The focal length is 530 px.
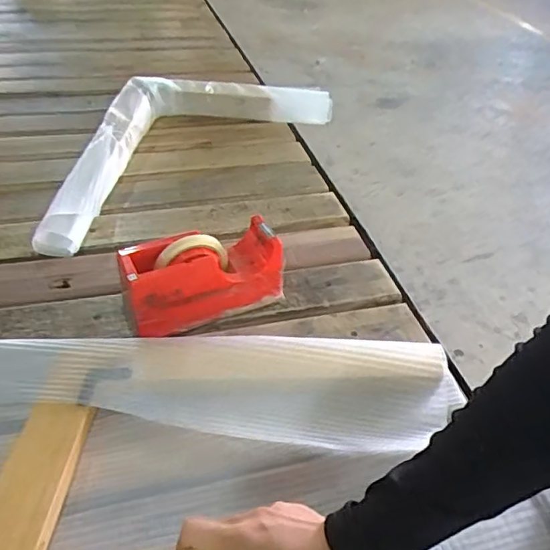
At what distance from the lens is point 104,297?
0.728m

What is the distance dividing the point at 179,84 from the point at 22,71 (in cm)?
51.1

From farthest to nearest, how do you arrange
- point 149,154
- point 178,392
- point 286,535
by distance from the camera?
point 149,154
point 178,392
point 286,535

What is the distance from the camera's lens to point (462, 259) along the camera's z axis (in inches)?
85.90

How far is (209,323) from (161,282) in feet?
0.345

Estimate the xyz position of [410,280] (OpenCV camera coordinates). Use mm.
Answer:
(505, 21, 1971)

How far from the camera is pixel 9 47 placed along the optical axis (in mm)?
1477

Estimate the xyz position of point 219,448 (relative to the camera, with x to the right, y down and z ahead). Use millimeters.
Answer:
(-57, 181, 550)

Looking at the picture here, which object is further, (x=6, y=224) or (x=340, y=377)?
(x=6, y=224)

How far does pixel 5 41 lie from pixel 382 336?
1417mm

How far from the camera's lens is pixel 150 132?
1.113 meters

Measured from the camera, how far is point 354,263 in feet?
2.708

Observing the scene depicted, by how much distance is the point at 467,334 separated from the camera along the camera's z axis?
1.791 m

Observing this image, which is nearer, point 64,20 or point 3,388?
point 3,388

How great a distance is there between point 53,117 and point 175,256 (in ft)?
2.304

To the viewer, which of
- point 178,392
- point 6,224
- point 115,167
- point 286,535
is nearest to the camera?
point 286,535

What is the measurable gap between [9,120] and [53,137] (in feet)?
0.408

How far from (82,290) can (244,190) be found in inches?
14.00

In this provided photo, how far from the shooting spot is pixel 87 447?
54.9 cm

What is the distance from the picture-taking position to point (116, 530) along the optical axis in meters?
0.491

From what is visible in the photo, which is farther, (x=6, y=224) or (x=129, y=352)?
(x=6, y=224)

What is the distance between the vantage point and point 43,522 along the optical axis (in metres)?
0.469

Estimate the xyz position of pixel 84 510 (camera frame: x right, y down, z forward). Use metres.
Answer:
(-0.182, 0.226, 0.506)
